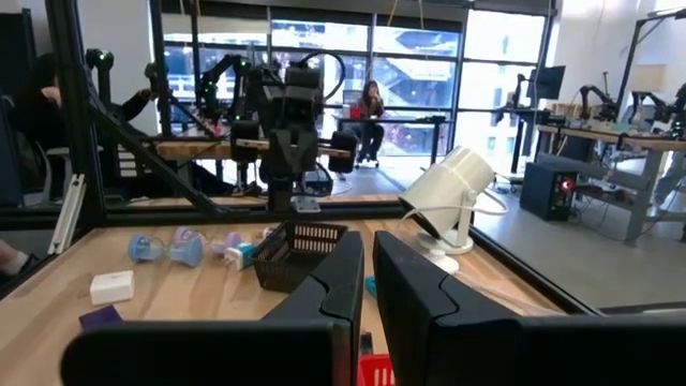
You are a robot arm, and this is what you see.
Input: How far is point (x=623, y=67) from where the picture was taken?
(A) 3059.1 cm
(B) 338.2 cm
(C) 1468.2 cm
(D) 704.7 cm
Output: (B) 338.2 cm
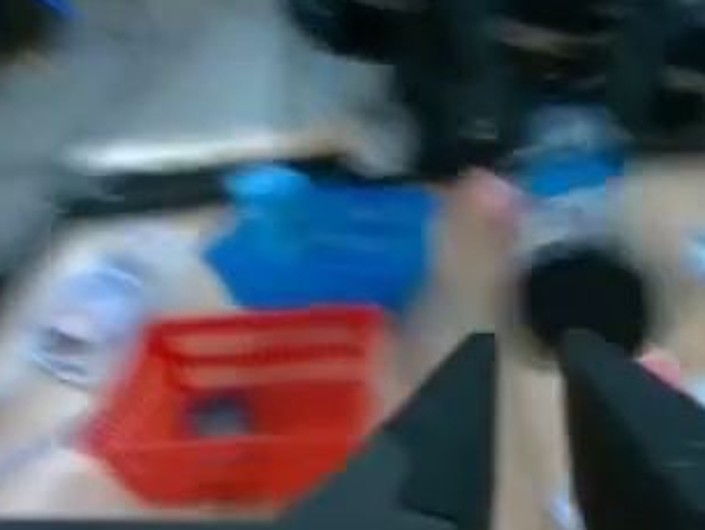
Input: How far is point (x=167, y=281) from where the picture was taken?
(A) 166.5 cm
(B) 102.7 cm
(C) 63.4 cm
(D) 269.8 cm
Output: (C) 63.4 cm
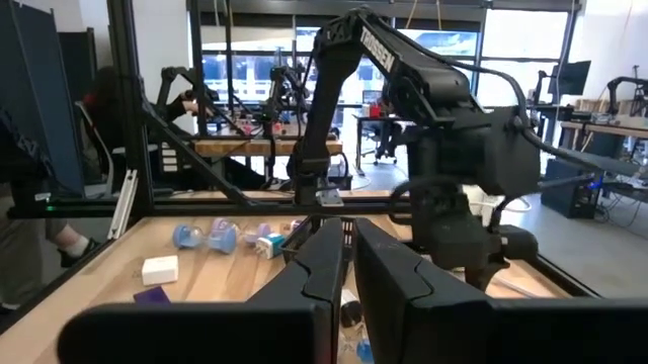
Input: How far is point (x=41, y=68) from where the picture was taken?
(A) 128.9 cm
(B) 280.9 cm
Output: (B) 280.9 cm
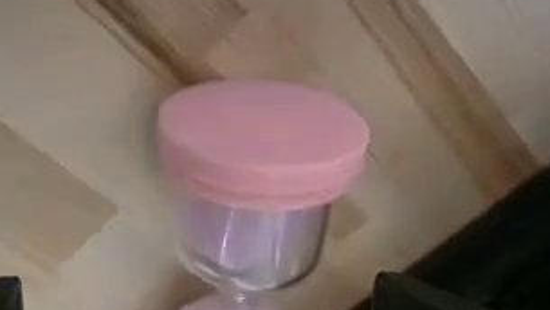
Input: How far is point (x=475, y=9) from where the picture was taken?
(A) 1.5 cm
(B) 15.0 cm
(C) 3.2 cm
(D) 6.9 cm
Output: (B) 15.0 cm
